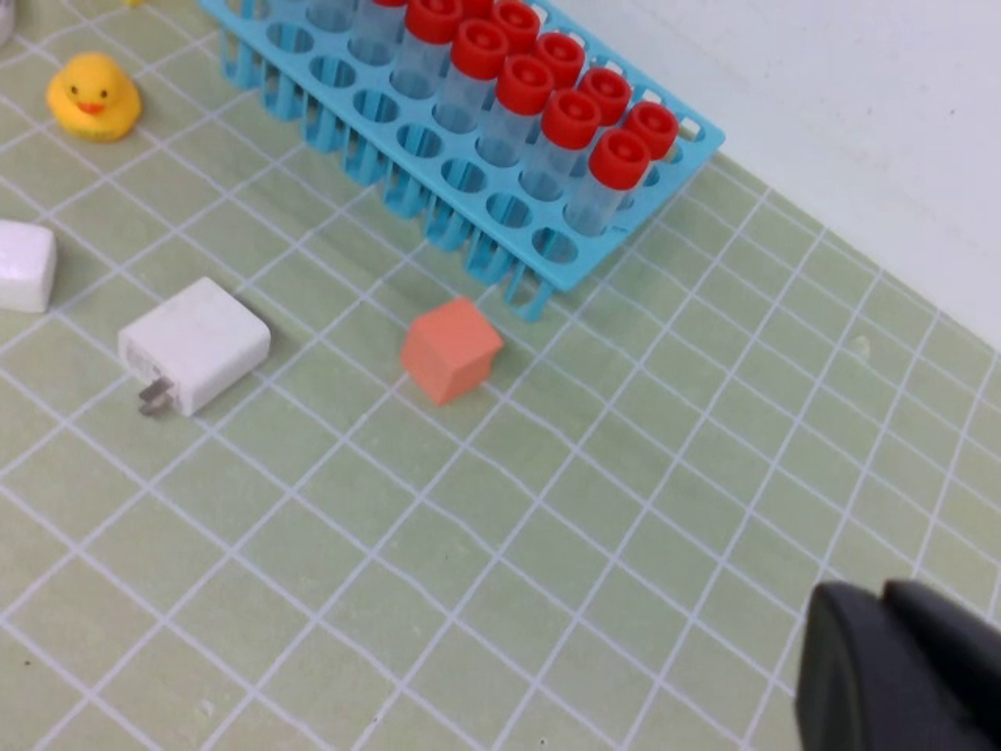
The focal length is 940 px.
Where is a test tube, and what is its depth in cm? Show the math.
Pixel: (620, 157)
Endpoints: (583, 233), (633, 134)
Apparent span = sqrt((633 - 583)**2 + (233 - 134)**2) = 111 px
True span ~ 5.9 cm
Distance = focal length * true span / apparent span = 940 * 5.9 / 111 = 50.0 cm
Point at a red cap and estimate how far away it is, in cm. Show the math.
Pixel: (571, 118)
Endpoints: (558, 144), (584, 94)
Apparent span = sqrt((584 - 558)**2 + (144 - 94)**2) = 56 px
True span ~ 2.7 cm
Distance = focal length * true span / apparent span = 940 * 2.7 / 56 = 45.3 cm
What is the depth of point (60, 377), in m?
0.42
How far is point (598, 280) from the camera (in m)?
0.56
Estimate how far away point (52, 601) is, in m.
0.37
